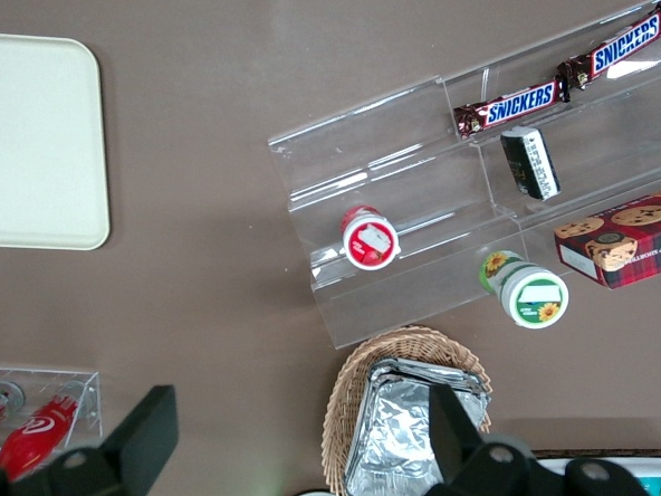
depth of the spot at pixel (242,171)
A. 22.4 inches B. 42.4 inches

A. 22.4 inches

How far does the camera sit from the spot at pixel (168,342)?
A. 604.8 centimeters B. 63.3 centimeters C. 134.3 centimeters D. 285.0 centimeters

B. 63.3 centimeters

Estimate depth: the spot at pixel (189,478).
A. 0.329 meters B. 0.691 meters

B. 0.691 meters

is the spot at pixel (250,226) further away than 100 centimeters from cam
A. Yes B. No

B. No

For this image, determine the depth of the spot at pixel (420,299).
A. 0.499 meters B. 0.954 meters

A. 0.499 meters

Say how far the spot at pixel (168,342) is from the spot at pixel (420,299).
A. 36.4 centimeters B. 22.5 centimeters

A. 36.4 centimeters

